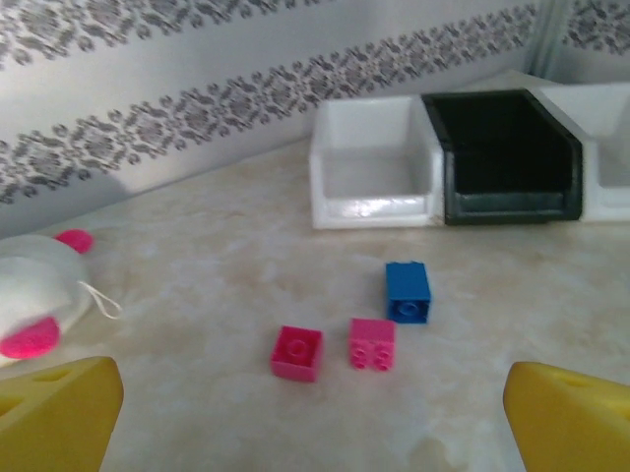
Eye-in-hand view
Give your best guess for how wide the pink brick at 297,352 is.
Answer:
0.033 meters
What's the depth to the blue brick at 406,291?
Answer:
0.291 meters
